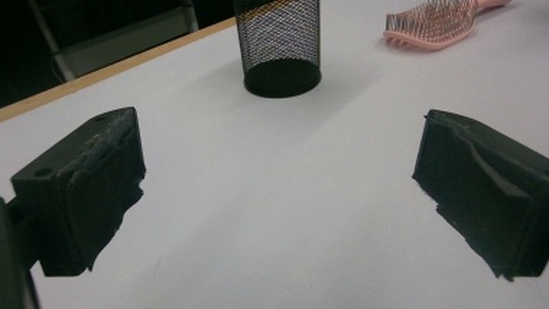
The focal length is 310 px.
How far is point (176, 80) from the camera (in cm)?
37.9
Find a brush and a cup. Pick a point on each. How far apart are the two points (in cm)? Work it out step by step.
Brush: at (445, 16), depth ≈ 37.4 cm
Cup: at (281, 32), depth ≈ 27.5 cm
Offset in the image plane ≈ 21.2 cm
Depth offset = 37.4 − 27.5 = 9.9 cm
Total distance = √(offset in the image plane² + depth offset²) = √(21.2² + 9.9²) = 23.4 cm
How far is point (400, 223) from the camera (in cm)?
18.1
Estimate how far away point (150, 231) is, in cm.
19.7
